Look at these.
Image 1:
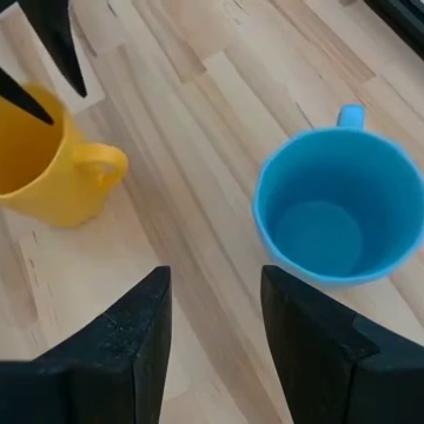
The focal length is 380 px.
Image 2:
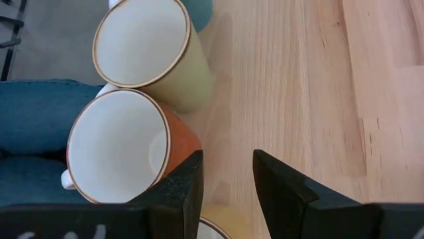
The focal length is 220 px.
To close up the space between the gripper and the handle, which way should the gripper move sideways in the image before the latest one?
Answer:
left
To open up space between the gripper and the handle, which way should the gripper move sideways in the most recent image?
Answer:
right
